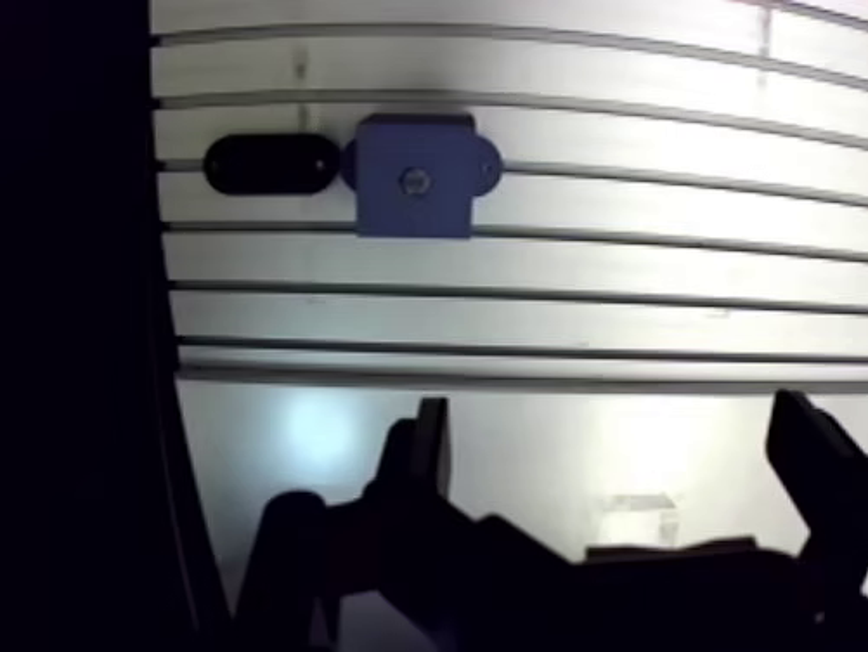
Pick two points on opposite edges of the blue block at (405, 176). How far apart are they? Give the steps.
Real span ≈ 11.5 cm
Edge pixels: (343, 176), (501, 176)
Apparent span = 501 − 343 = 158 px
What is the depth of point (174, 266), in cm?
49.7
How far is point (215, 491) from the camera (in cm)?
57.3
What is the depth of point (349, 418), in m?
0.547
